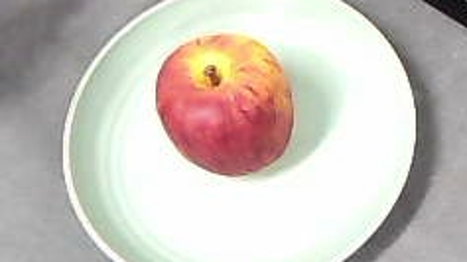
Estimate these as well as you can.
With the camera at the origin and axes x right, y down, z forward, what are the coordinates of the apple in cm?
(-6.9, -8.2, 45.0)
